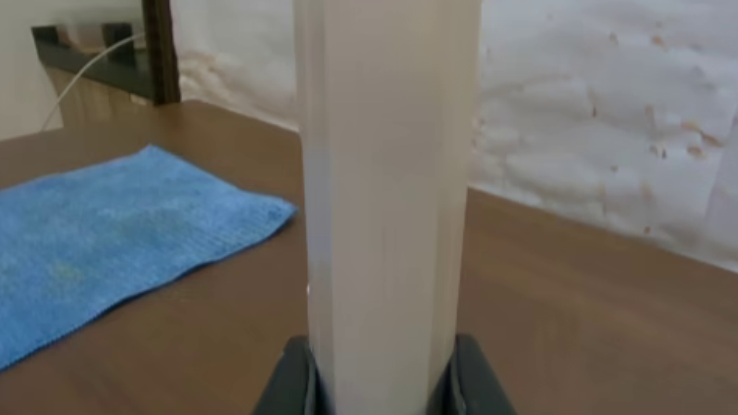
From the viewpoint of this photo, the blue cloth at (x=56, y=261) is 44.4 cm away.
From the viewpoint of this photo, the surface at (x=266, y=16) is 73.6 cm away.
Between the brown table at (x=631, y=355) and the surface at (x=695, y=55), the one more in the foreground is the brown table at (x=631, y=355).
Looking at the surface at (x=580, y=69) and the white pipette at (x=386, y=137), the camera sits closer to the white pipette at (x=386, y=137).
